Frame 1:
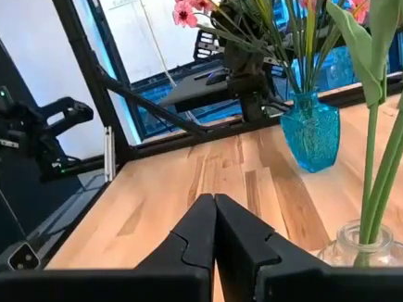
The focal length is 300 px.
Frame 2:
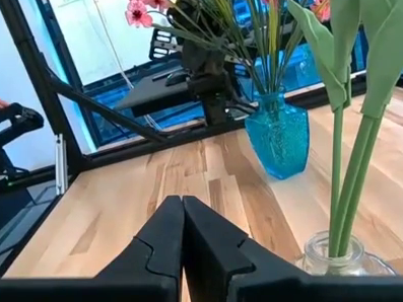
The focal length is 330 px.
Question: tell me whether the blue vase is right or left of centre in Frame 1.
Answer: Right

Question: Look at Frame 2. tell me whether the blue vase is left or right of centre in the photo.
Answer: Right

